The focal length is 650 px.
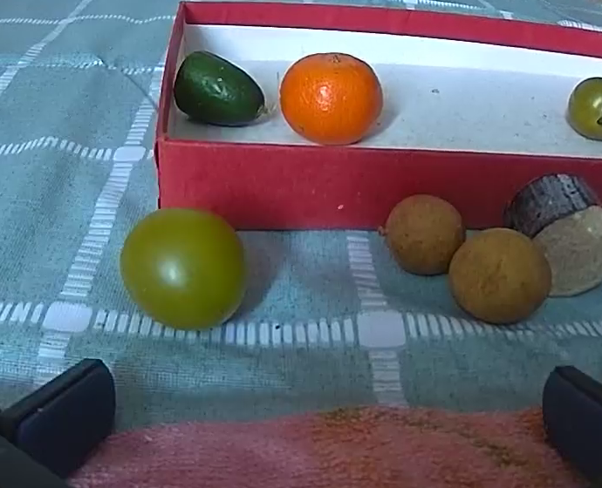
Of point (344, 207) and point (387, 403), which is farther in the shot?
point (344, 207)

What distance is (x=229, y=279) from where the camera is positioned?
0.172m

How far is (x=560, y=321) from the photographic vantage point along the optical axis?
0.197 meters

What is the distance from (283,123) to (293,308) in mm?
126

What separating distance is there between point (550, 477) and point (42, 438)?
0.332 feet

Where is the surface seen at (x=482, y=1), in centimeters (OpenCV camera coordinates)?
(18.0, -24.1, 59.8)

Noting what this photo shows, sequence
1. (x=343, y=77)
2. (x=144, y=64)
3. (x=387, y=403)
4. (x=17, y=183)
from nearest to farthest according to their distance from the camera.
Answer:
(x=387, y=403) < (x=17, y=183) < (x=343, y=77) < (x=144, y=64)

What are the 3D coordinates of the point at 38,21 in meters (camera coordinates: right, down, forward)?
(-0.190, -0.158, 0.422)

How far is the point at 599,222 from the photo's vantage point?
0.634ft

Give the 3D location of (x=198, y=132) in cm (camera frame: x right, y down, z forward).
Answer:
(-4.6, -4.9, 28.3)

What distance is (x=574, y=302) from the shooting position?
0.674 ft

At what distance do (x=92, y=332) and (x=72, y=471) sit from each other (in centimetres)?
6.1

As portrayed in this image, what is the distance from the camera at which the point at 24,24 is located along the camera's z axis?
41.4cm

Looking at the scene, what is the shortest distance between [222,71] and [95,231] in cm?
10.0

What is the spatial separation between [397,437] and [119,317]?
0.296 ft

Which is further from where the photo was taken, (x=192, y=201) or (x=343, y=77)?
(x=343, y=77)

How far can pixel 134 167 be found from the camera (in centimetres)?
25.8

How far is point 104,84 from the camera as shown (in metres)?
0.328

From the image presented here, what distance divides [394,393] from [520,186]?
0.096 metres

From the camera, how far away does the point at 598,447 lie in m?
0.109

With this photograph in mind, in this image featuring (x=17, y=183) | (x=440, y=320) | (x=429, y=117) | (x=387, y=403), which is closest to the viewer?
(x=387, y=403)

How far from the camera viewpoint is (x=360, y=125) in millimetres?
272

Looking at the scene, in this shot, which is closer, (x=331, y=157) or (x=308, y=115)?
(x=331, y=157)
